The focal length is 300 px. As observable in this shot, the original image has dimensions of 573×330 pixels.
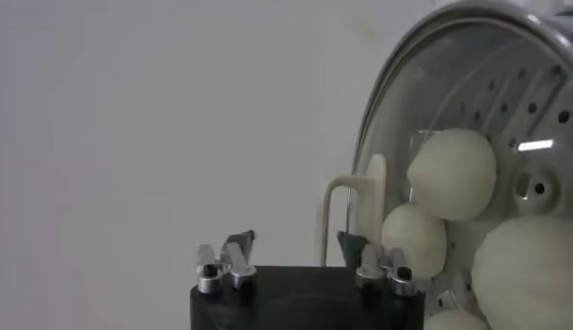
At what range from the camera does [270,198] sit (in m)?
0.566

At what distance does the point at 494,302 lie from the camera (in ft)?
0.512

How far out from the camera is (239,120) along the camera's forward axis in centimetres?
56.3

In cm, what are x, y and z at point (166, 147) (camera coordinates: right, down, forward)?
(-22.9, -3.6, 55.5)

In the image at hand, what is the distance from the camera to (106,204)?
54.9 centimetres

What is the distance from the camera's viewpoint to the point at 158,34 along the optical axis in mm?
559

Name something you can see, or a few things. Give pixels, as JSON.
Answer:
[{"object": "handle", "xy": [326, 211]}]

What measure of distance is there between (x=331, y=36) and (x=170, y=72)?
318mm

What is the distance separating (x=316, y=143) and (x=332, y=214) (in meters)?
0.142

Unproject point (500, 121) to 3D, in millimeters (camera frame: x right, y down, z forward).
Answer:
(154, -32, 211)

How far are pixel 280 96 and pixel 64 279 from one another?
52.9cm

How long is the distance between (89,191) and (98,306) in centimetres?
21.3

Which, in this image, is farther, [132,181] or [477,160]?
[132,181]

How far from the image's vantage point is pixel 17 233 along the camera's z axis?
1.781 ft

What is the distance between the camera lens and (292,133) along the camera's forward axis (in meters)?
0.569

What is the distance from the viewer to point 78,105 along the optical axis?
21.74 inches

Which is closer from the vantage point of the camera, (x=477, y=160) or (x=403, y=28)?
(x=477, y=160)
